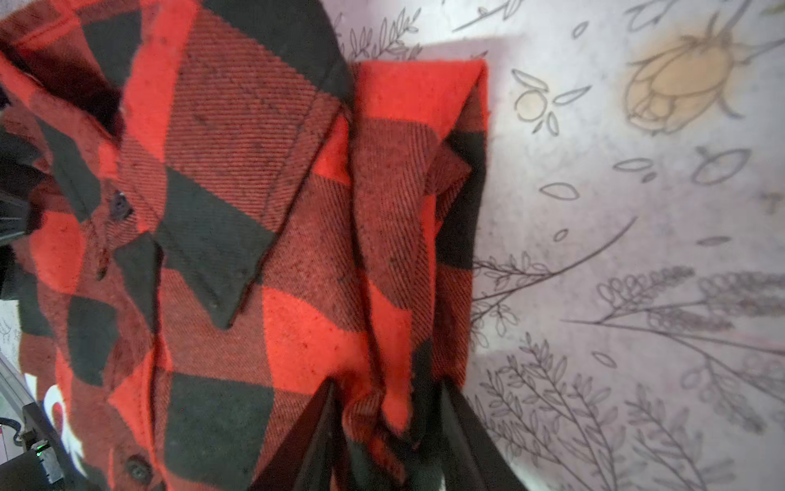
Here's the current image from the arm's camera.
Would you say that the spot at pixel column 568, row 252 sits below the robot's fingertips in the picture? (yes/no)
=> no
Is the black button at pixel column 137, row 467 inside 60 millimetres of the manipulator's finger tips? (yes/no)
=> no
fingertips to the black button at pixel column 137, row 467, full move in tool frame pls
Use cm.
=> left by 11.9 centimetres, down by 6.2 centimetres and forward by 1.1 centimetres
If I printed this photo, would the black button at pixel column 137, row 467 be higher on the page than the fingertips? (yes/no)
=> no
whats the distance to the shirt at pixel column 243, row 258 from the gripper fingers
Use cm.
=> 6.5 centimetres
